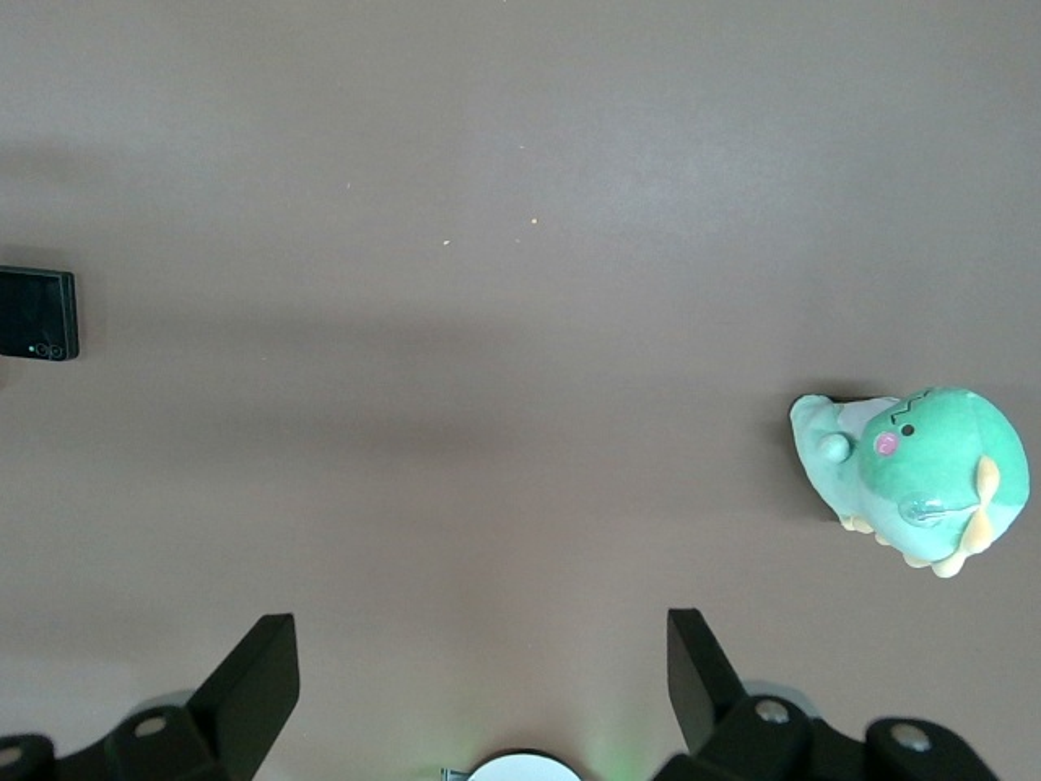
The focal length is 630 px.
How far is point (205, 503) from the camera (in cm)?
63.4
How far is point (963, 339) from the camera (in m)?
0.56
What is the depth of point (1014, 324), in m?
0.55
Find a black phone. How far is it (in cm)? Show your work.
Position in the image: (38, 300)
Opposite edges: (39, 269), (39, 358)
Span in the image = 358 - 269 = 89 px
Real span ~ 8.5 cm
Depth = focal length * real span / span in the image = 630 * 8.5 / 89 = 60.2 cm
